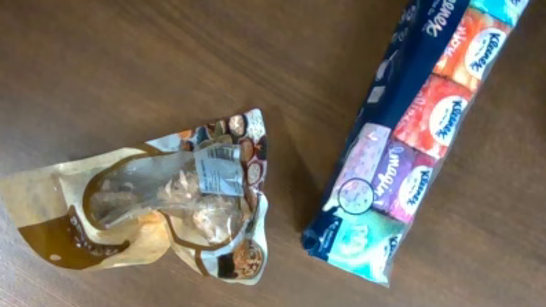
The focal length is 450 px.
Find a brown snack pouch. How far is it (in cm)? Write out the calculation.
Position in the image: (164, 193)
Opposite edges: (39, 254), (263, 194)
Size in the image = sqrt((263 - 39)^2 + (254 - 194)^2) = 232 px
Real size ≈ 17.7 cm
Depth = focal length * real size / size in the image = 450 * 17.7 / 232 = 34.3 cm
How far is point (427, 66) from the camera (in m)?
0.32
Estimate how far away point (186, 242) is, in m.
0.34
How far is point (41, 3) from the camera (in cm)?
37.2
